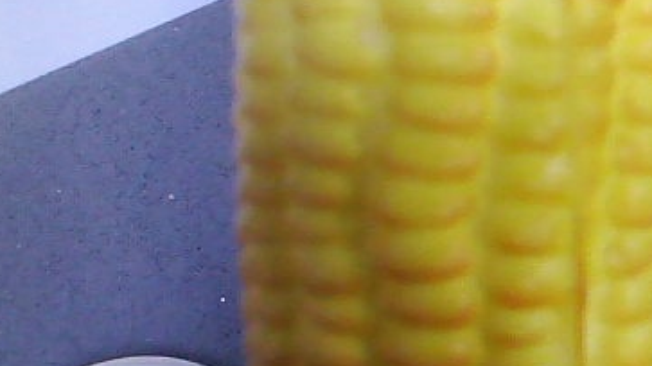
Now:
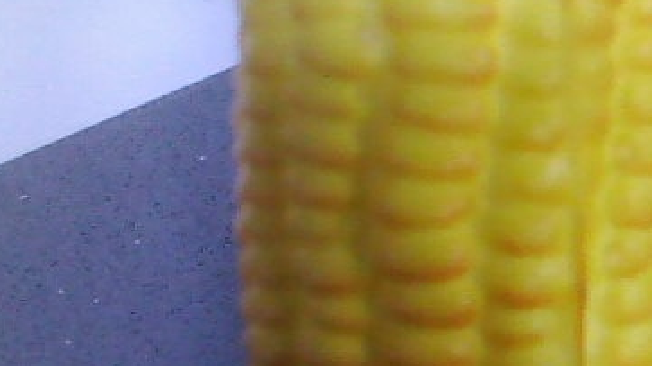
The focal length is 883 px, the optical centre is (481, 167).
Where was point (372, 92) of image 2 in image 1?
moved
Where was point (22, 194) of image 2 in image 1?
out of view
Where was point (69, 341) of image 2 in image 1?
out of view
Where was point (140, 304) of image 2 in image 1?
[61, 246]
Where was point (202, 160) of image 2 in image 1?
[121, 113]
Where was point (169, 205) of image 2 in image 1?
[89, 155]
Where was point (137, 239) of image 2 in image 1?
[58, 187]
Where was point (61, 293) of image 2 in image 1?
out of view
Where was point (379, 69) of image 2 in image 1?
moved
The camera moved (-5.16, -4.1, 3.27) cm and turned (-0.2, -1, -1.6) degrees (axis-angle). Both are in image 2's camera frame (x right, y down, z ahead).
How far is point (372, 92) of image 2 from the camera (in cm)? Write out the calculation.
Match in image 1: it moved, so can't triangulate
Depth by eye ≈ 7.5 cm
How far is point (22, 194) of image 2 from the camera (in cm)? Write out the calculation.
Match in image 1: out of view, so can't triangulate
Depth by eye ≈ 57.3 cm
